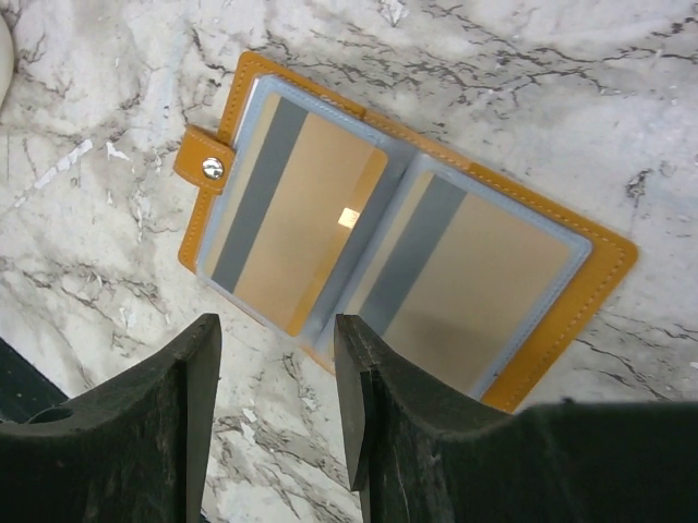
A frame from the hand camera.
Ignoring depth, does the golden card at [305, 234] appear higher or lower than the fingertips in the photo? In the photo, the golden card at [305, 234] appears higher than the fingertips.
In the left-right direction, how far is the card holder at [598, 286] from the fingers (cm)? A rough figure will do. Roughly 10 cm to the right for the card holder at [598, 286].
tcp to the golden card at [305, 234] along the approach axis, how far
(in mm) Estimated 46 mm.
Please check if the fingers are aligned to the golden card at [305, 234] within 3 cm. yes
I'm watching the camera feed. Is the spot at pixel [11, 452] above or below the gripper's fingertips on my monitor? In the photo, the spot at pixel [11, 452] is below the gripper's fingertips.
